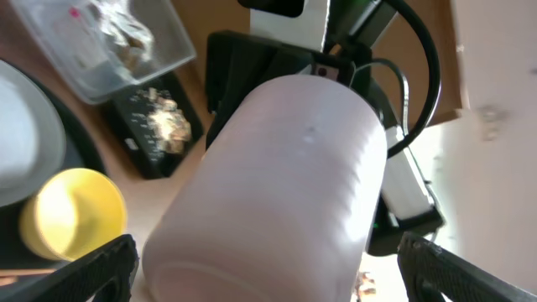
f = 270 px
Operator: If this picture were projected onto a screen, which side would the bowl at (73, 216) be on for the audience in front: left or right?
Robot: Left.
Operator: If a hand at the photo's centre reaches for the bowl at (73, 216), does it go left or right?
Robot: Left.
